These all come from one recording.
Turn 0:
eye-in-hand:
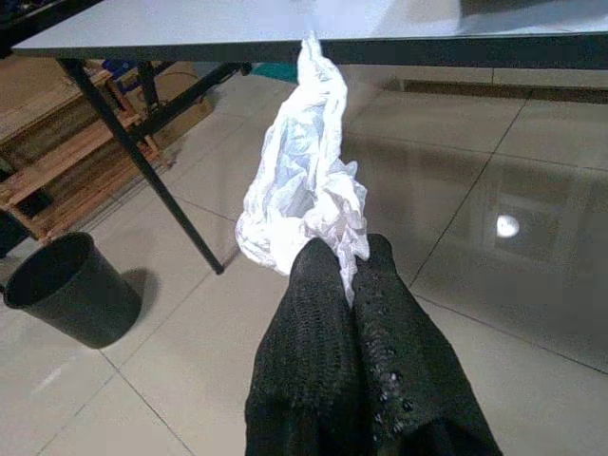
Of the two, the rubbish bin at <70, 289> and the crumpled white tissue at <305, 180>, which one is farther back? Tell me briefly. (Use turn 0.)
The rubbish bin is more distant.

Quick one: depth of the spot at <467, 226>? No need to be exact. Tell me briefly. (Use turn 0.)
Approximately 1002 mm.

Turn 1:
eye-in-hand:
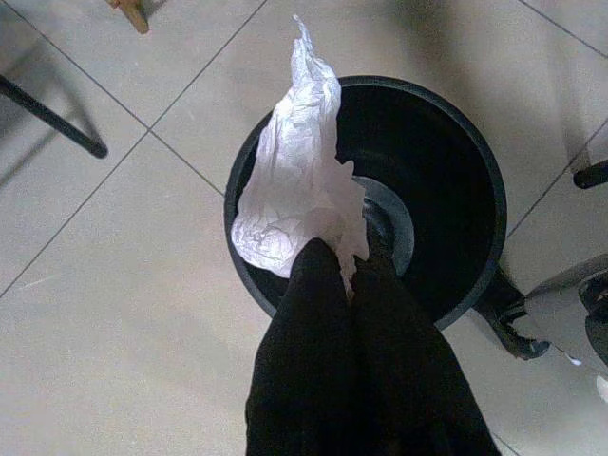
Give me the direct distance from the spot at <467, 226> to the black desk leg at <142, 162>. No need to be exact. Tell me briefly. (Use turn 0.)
Somewhere around 810 mm.

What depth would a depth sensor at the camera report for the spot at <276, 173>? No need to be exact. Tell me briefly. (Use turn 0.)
Looks like 120 mm.

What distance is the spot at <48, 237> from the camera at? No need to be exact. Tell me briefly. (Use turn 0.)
Estimated at 1379 mm.

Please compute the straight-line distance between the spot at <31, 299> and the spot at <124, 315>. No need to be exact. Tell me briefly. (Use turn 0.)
Straight line: 229 mm.

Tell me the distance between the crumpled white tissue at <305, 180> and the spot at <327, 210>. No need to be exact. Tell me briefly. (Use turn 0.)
Around 27 mm.

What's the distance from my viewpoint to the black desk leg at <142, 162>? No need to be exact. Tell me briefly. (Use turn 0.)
About 851 mm from the camera.

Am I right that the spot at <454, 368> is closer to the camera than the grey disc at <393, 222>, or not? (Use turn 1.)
yes

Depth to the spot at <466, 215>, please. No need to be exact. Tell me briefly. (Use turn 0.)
About 1024 mm.

